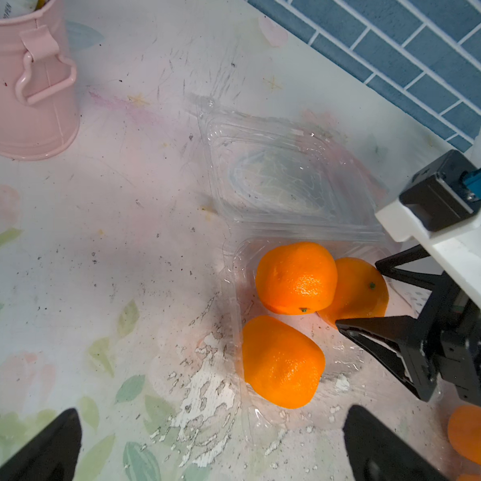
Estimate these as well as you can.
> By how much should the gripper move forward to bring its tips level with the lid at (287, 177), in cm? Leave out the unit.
28.9
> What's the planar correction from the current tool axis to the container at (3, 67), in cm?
left by 12.8, up by 11.0
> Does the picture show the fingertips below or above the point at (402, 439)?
above
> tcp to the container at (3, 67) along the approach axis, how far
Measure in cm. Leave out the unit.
13.4
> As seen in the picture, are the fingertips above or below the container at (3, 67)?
below
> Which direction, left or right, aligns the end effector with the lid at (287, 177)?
right
